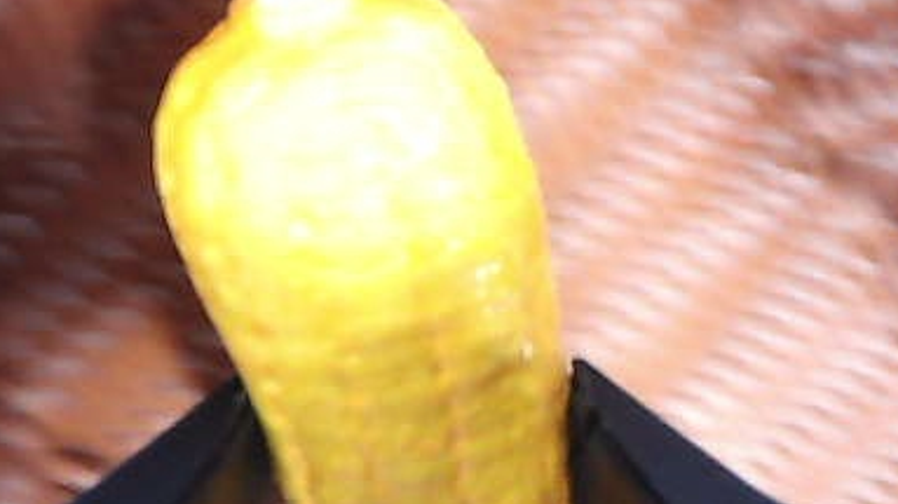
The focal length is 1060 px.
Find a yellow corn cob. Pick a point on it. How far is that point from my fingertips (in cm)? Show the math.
Where the fingertips would meet: pixel (417, 396), depth: about 13.3 cm
Yellow corn cob: pixel (369, 298), depth: about 12.5 cm
Forward = object depth - fingertip depth = 12.5 - 13.3 = -0.8 cm
Right of the fingertips: about -0.6 cm
Down from the fingertips: about -1.3 cm
Total distance = sqrt(forward^2 + right^2 + down^2) = sqrt((-0.8)^2 + (-0.6)^2 + (-1.3)^2) = 1.6 cm
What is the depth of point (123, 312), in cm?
16.7
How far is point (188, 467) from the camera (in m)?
0.122
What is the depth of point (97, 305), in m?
0.166
